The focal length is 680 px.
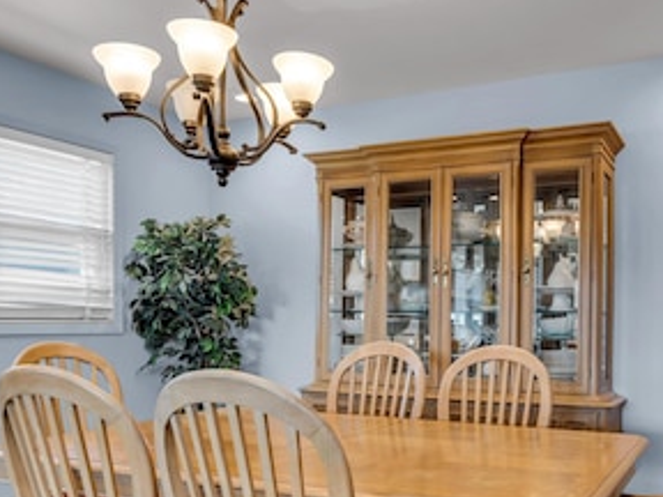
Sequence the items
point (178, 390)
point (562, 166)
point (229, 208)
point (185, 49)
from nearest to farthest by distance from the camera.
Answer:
point (178, 390) < point (185, 49) < point (562, 166) < point (229, 208)

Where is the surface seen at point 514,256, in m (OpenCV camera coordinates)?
(0.89, 0.04, 3.19)

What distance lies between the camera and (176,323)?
3986 millimetres

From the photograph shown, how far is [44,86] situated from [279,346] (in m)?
1.86

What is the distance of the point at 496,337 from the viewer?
3264 millimetres

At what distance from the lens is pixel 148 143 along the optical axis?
4448 millimetres

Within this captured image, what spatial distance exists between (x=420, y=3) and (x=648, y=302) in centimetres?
173

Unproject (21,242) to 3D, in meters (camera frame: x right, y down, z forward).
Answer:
(-1.52, 0.00, 3.80)

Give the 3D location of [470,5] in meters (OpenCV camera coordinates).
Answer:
(0.59, -0.98, 2.87)

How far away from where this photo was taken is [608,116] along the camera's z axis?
3373 millimetres

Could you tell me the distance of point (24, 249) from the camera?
381 cm

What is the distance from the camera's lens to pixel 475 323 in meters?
3.36

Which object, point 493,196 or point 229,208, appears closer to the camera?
point 493,196

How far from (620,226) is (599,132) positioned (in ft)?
1.67

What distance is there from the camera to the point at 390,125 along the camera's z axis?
4108 mm

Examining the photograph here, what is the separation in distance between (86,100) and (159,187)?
622 mm

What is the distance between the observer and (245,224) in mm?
4584

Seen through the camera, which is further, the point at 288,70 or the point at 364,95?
the point at 364,95

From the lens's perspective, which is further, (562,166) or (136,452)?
(562,166)

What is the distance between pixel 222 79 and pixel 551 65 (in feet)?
6.37

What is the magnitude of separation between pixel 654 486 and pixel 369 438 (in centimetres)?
178

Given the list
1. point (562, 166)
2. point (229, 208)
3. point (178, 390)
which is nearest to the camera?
point (178, 390)

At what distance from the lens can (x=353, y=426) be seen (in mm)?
2406
